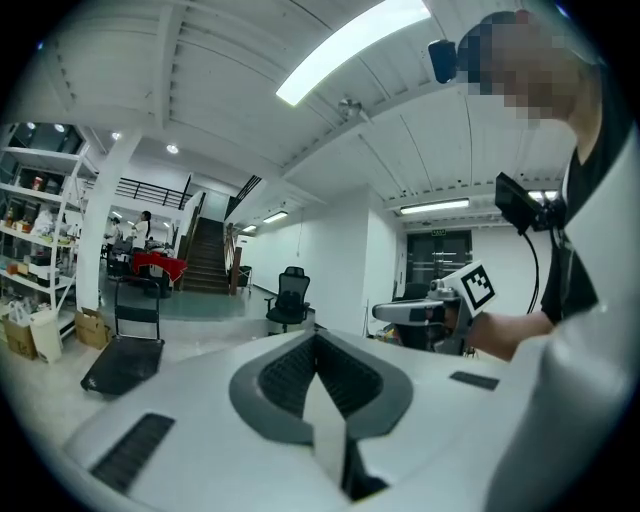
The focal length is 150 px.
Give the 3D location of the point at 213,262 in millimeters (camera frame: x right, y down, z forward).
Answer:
(-3268, 192, 4166)

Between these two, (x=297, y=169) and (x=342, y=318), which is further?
(x=342, y=318)

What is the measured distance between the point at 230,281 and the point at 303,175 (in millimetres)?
3187

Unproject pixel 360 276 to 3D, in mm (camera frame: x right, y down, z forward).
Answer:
(709, 338, 2456)

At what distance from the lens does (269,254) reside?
4.96 metres

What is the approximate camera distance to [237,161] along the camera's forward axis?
6.179ft

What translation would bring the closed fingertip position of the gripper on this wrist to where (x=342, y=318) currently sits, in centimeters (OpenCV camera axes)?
(42.6, 105.5, 243.9)

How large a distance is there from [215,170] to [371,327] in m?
8.27

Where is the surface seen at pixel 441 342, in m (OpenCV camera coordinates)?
(0.194, 0.136, 0.178)

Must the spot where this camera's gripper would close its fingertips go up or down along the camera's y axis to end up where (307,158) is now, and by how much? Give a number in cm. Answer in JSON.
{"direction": "up", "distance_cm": 139.8}

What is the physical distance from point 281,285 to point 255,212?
329.5 cm

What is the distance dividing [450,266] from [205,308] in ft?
18.86

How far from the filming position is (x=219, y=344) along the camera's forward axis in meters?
1.66

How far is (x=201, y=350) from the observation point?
4.569 ft

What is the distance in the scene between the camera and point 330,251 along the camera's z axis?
118.70 inches

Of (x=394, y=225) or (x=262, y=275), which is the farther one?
(x=262, y=275)

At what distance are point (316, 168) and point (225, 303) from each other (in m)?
3.12

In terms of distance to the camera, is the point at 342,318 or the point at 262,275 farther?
the point at 262,275

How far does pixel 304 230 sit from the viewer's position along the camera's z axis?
375.6 cm

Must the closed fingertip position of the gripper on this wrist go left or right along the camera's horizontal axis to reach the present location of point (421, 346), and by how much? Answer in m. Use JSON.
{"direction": "right", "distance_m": 0.165}

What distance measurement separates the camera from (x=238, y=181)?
6344 mm

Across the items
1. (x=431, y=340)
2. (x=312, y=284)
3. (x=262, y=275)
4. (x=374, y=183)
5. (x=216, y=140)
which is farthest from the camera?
(x=262, y=275)

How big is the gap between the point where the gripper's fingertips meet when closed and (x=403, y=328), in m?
0.18

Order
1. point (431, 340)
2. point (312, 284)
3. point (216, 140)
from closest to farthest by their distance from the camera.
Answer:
point (431, 340)
point (216, 140)
point (312, 284)

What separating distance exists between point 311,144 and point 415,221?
354.5cm

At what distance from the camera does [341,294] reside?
265.1 cm

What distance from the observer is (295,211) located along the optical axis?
422.6 centimetres
